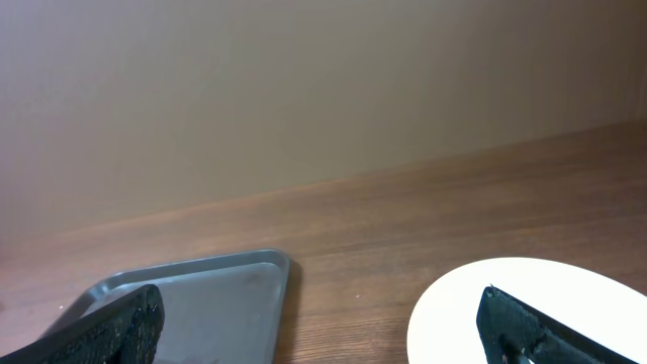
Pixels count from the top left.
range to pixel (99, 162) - 63.8 centimetres
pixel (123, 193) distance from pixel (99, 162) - 7.6 centimetres
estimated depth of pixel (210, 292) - 40.5 centimetres
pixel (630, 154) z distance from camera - 47.6 centimetres
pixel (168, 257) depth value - 51.3 centimetres
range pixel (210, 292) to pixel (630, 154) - 62.0 centimetres
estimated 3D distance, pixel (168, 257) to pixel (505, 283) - 46.2 centimetres
